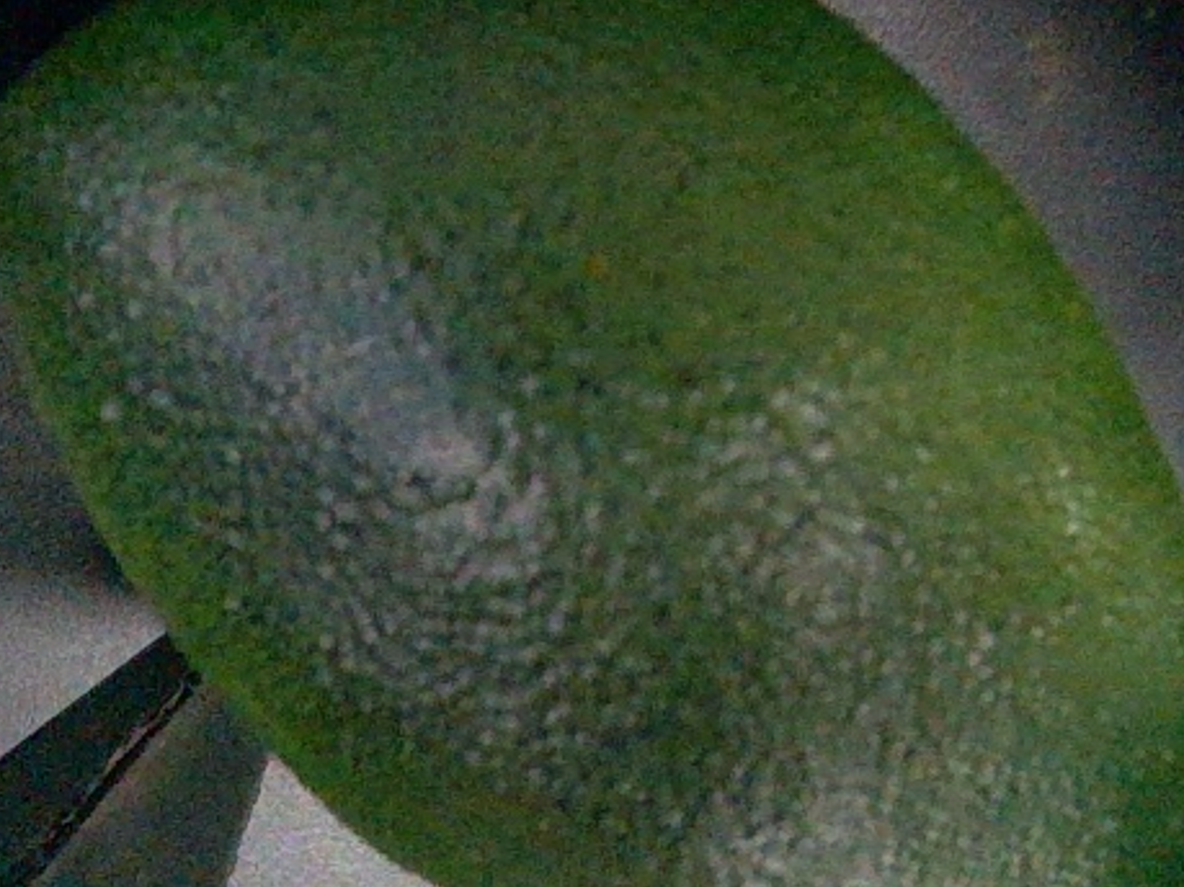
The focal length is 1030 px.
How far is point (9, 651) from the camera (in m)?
0.10
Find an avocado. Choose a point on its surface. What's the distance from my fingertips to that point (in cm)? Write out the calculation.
Where the fingertips would meet: at (700, 612), depth ≈ 10.0 cm
Avocado: at (620, 449), depth ≈ 5.4 cm
Forward = object depth - fingertip depth = 5.4 - 10.0 = -4.6 cm
Right of the fingertips ≈ -0.8 cm
Down from the fingertips ≈ -1.9 cm
Straight-line distance = √(forward² + right² + down²) = √((-4.6)² + (-0.8)² + (-1.9)²) = 5.0 cm
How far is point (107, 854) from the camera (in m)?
0.07
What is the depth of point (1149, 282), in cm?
10.2
